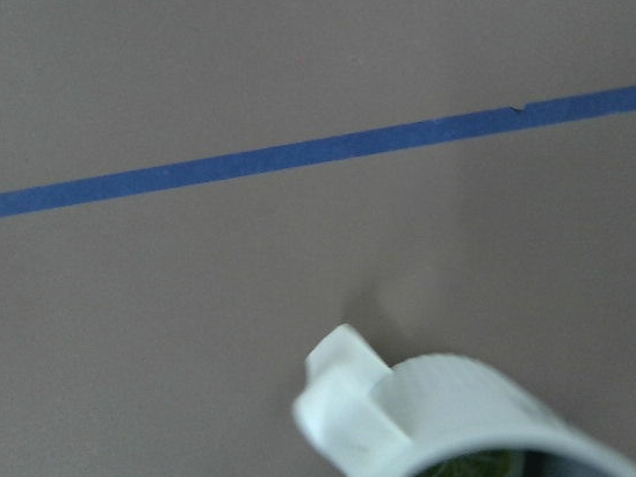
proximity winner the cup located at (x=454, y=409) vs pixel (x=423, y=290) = cup located at (x=454, y=409)
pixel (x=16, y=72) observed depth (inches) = 8.8
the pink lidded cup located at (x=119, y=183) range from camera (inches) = no pink lidded cup visible
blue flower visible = N
